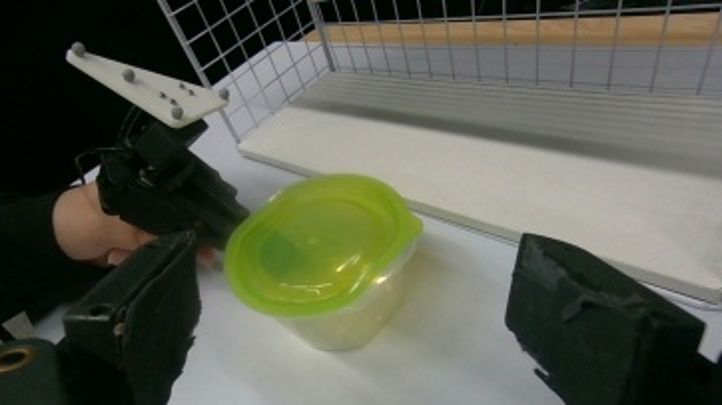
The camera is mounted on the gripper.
> Tell me if the green lid at (316, 244) would slide into a 5.5 centimeters opening without touching the sides. (yes/no)
No.
> what is distance of the green lid at (316, 244) to the camera
Answer in centimetres.
23.9
